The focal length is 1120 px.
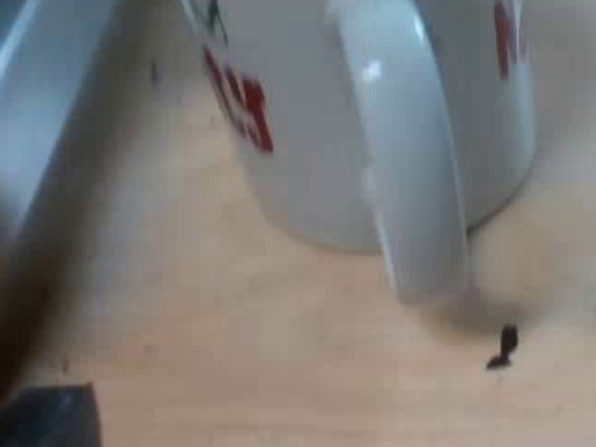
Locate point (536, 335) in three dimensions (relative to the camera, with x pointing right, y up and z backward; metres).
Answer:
(0.054, -0.026, -0.255)

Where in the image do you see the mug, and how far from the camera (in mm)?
(351,2), 225 mm

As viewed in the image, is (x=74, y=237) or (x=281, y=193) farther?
(x=74, y=237)

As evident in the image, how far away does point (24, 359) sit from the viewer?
28.5cm

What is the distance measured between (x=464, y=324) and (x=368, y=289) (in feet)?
0.089

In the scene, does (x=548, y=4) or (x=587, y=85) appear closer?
(x=587, y=85)

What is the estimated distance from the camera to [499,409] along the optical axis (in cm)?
24.3

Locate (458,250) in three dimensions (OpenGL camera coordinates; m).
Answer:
(0.033, -0.006, -0.229)

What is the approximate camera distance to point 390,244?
0.228 metres

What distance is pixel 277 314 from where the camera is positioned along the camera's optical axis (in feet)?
0.910

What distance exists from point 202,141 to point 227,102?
0.213ft

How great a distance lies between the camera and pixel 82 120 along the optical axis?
352mm

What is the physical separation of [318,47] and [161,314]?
8.5 cm

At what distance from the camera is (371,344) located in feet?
0.867

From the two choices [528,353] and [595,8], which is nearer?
[528,353]

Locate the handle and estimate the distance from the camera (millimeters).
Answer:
[410, 141], 212 millimeters

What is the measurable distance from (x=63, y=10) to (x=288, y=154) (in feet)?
0.307

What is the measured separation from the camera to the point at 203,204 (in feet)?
1.026

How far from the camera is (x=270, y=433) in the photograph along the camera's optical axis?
0.253 metres
